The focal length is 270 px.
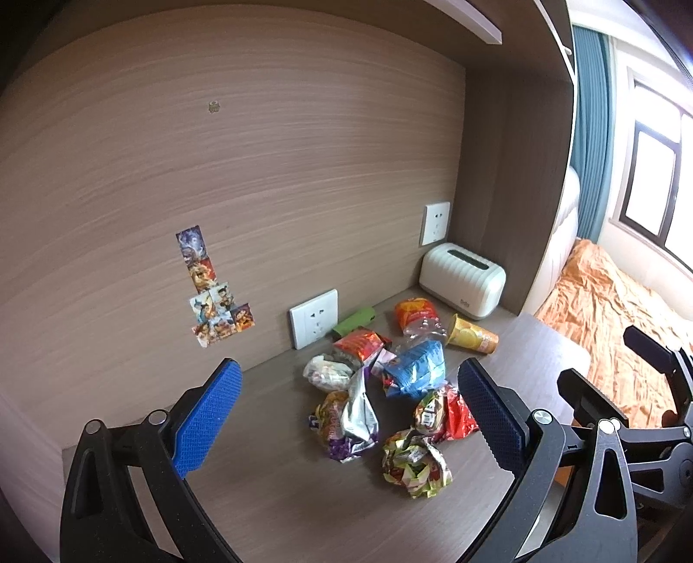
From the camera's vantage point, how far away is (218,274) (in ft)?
0.926

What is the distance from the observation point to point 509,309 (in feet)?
1.617

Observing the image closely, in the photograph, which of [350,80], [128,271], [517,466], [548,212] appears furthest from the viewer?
[548,212]

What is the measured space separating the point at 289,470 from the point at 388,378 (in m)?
0.165

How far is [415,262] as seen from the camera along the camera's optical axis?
1.735 ft

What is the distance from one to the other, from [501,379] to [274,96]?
49.3cm

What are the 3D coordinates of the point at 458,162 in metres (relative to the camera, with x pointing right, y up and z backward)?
(0.235, 0.266, -0.462)

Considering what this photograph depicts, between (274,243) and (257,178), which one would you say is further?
(274,243)

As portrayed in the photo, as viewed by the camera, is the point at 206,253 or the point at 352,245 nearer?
the point at 206,253

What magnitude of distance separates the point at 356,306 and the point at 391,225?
0.156 metres

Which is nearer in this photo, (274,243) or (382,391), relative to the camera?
(274,243)

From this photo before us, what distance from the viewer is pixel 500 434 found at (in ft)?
0.219

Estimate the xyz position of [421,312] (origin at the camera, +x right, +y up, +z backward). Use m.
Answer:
(0.129, -0.033, -0.428)

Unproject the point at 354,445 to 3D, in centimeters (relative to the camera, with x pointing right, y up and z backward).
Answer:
(1.1, -15.6, -23.9)

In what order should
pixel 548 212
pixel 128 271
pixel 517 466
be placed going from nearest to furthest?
pixel 517 466 < pixel 128 271 < pixel 548 212

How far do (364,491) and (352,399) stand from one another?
0.386 ft

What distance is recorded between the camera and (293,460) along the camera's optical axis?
0.891 feet

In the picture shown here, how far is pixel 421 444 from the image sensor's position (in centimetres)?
24.4

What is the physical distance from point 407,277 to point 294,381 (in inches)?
12.08

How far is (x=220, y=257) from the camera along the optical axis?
274 mm

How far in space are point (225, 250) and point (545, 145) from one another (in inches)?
20.53

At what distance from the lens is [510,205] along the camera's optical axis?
415mm

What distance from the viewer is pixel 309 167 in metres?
0.286
